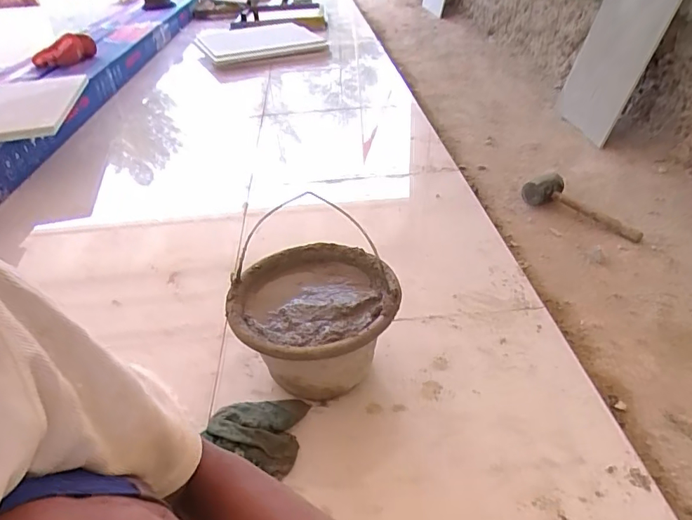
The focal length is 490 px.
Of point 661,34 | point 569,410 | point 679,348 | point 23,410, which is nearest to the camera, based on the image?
point 23,410

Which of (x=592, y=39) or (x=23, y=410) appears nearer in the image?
(x=23, y=410)

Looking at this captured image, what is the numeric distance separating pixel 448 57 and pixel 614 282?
178.3cm

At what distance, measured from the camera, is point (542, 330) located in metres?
0.87

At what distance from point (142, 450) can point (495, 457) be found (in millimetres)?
542

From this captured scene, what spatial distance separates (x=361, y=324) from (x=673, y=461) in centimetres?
48.6

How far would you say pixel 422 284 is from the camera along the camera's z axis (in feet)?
3.19

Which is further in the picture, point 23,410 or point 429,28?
point 429,28

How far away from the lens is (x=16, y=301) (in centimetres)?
20.4

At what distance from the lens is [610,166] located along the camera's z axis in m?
1.37

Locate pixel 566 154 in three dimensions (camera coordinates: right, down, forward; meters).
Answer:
(0.661, -0.317, 1.468)

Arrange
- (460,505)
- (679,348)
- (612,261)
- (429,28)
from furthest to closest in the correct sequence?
(429,28), (612,261), (679,348), (460,505)

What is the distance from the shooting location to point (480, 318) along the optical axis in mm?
899

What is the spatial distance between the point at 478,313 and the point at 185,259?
671 mm

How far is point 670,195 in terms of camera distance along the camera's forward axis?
1.24 m

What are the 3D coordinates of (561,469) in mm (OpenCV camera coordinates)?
(287, 280, 652)

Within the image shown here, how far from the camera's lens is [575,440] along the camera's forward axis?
68.4cm

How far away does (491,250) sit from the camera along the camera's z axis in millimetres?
1044

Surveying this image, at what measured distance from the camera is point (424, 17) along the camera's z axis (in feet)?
7.41

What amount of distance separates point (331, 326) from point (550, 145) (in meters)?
1.13

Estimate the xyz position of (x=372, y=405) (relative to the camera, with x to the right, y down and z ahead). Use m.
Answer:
(0.041, 0.227, 0.761)

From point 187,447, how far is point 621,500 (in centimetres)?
58.1

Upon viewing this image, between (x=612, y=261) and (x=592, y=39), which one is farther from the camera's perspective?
(x=592, y=39)
